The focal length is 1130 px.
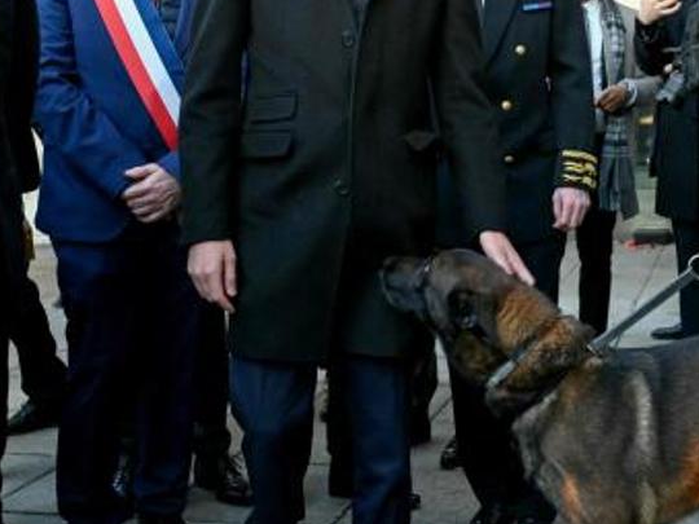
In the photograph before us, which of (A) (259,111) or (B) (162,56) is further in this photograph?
(B) (162,56)

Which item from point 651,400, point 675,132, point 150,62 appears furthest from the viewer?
point 675,132

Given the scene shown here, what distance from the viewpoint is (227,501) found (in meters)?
4.42

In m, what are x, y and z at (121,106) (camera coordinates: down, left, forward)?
(-0.51, 0.74, 3.68)

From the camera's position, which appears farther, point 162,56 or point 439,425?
point 439,425

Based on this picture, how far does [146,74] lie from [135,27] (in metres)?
0.15

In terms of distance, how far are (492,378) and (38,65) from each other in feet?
4.82

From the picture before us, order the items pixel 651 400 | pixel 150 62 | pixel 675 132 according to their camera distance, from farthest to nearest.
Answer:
pixel 675 132 > pixel 150 62 > pixel 651 400

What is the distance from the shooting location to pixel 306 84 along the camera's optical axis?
284 cm

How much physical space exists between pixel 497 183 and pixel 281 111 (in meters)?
0.64

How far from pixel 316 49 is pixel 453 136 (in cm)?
47

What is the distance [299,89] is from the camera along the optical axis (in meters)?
2.84

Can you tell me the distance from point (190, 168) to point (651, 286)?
635 cm

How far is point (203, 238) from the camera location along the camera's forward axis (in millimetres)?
2902

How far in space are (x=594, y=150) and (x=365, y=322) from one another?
1.40 metres

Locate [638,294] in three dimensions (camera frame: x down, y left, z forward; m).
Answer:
(0.24, -2.16, 8.34)

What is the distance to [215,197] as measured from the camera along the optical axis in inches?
114

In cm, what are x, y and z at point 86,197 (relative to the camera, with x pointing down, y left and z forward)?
(-21, 83, 360)

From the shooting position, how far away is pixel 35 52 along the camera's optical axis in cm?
294

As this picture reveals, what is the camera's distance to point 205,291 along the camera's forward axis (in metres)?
2.95

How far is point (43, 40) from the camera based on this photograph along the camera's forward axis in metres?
3.67

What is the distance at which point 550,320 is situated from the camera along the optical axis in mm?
2796
